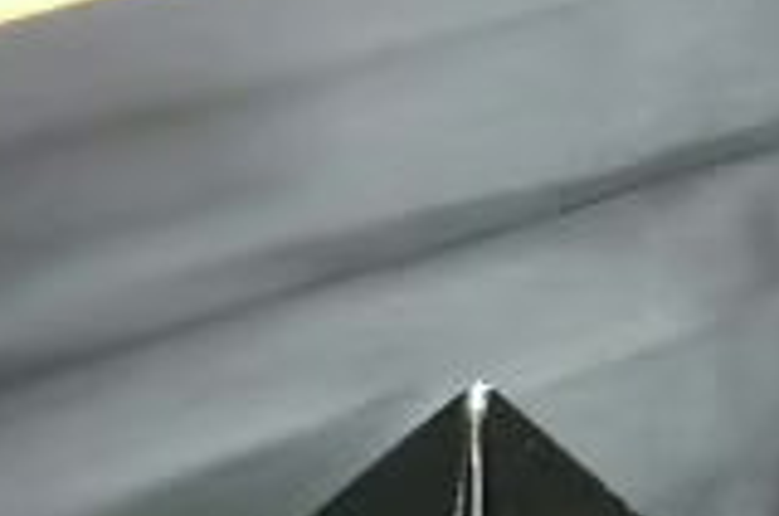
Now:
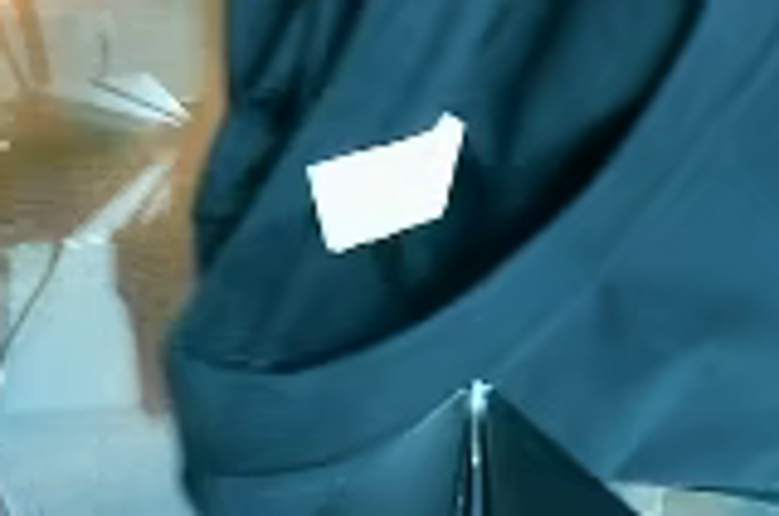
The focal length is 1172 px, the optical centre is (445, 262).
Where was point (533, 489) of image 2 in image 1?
on the gripper
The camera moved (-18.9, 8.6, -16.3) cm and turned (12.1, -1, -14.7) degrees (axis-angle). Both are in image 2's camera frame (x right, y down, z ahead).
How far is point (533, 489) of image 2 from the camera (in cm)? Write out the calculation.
In image 1: it moves with the camera, so can't triangulate
Depth by eye ≈ 12.9 cm
